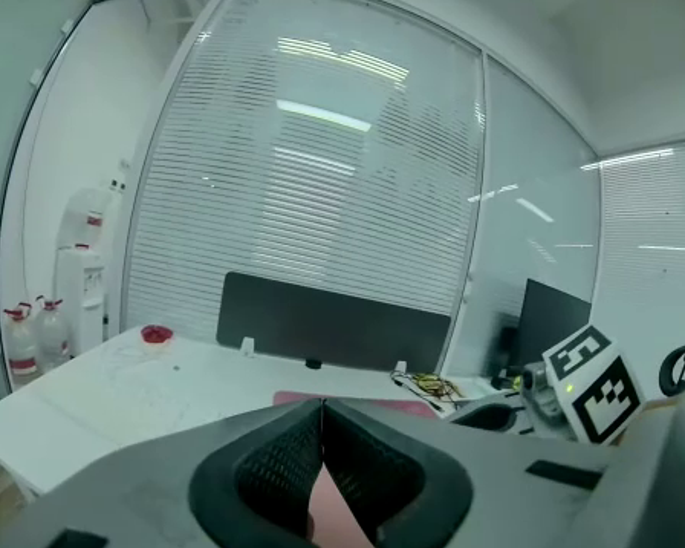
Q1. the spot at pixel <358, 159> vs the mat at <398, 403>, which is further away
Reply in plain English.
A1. When the spot at pixel <358, 159> and the mat at <398, 403> are compared by camera distance, the farther is the spot at pixel <358, 159>.

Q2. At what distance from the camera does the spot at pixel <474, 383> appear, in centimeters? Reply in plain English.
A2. The z-distance from the camera to the spot at pixel <474, 383> is 79.7 cm.

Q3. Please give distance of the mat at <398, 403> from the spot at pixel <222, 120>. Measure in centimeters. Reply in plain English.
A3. A straight line from the mat at <398, 403> to the spot at pixel <222, 120> would be 101.6 cm long.

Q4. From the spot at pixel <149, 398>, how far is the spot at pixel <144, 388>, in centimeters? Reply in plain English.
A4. The spot at pixel <149, 398> and the spot at pixel <144, 388> are 4.2 cm apart.

